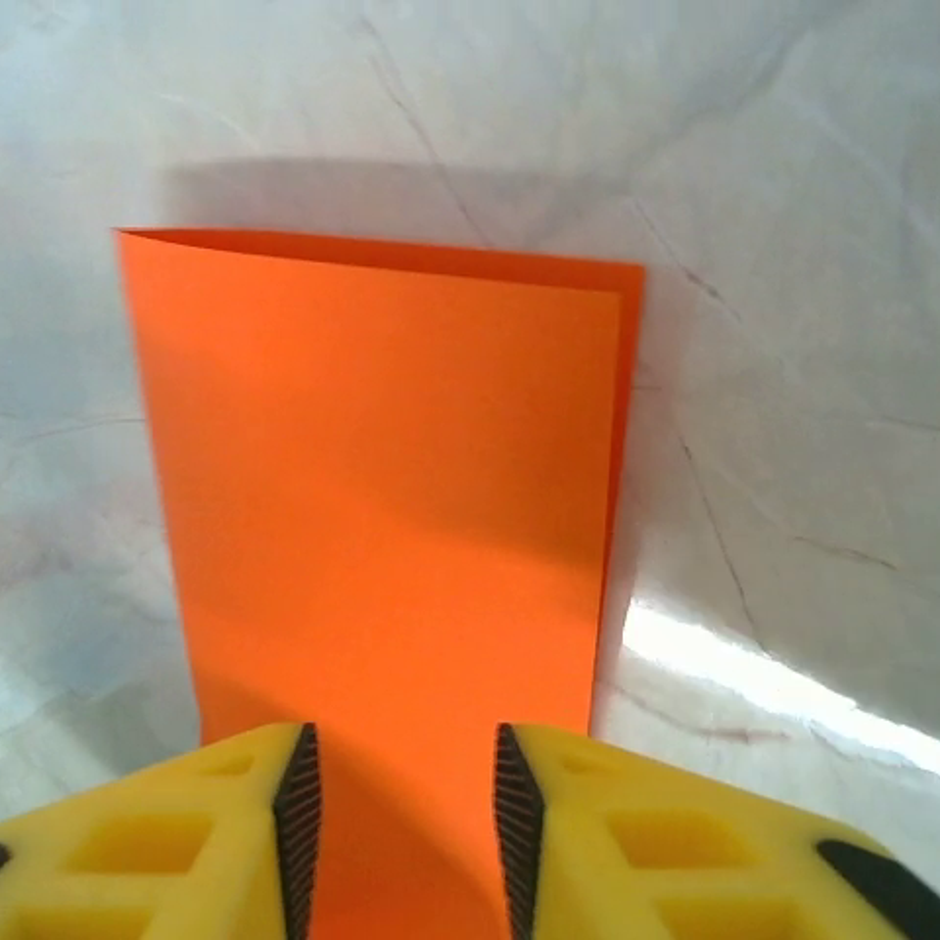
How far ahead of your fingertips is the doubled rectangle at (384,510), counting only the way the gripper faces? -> The doubled rectangle at (384,510) is 0.044 m ahead.
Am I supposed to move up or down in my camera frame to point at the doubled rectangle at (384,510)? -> The gripper should go up.
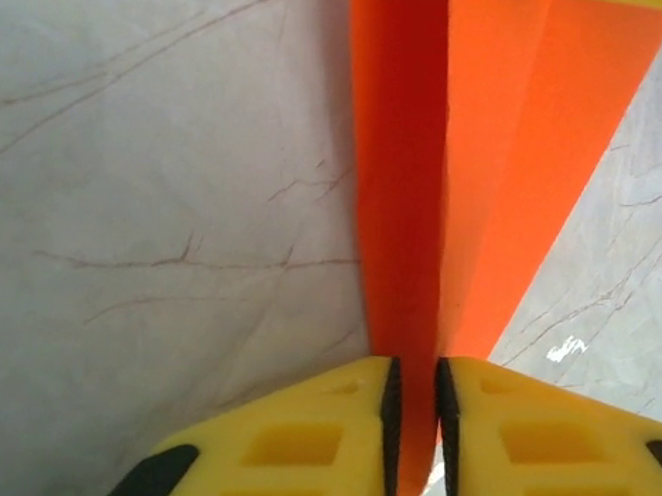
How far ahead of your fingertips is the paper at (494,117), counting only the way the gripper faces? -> The paper at (494,117) is 0.025 m ahead.
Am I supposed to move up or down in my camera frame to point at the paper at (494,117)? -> The gripper should go up.
